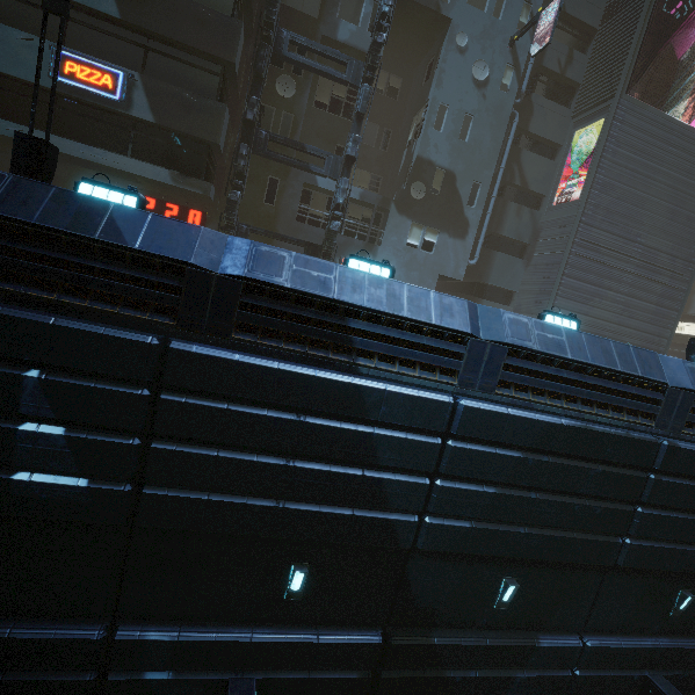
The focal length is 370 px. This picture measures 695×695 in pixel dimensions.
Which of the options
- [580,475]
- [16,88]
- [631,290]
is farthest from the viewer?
[631,290]

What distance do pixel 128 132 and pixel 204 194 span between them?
3.49 meters

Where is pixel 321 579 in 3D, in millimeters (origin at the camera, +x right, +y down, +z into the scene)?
(-582, 5220, 8246)

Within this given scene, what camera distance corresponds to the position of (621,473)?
31.0ft

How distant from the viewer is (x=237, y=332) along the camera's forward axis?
23.6 feet

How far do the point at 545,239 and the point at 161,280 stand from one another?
22.7 metres

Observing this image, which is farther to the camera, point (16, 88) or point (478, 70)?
point (478, 70)

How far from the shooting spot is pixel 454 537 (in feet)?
28.2

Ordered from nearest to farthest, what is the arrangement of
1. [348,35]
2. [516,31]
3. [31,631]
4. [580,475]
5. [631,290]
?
[31,631]
[580,475]
[348,35]
[516,31]
[631,290]

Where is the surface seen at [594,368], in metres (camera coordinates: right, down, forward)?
(6.04, 0.52, 9.21)

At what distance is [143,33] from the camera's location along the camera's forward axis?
1373 cm

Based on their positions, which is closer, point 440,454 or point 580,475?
point 440,454

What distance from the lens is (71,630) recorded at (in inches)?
277

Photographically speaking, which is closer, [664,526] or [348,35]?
[664,526]

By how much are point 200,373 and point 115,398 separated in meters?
1.49

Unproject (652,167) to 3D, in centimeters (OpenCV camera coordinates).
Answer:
(1688, -994, 2110)

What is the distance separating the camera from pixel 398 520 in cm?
819

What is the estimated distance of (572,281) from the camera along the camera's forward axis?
21194mm

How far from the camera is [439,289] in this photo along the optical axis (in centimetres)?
2849

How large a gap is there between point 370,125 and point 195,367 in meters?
22.1

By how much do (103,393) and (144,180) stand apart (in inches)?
478

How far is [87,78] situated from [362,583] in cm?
1854

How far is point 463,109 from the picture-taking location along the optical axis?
64.5 feet
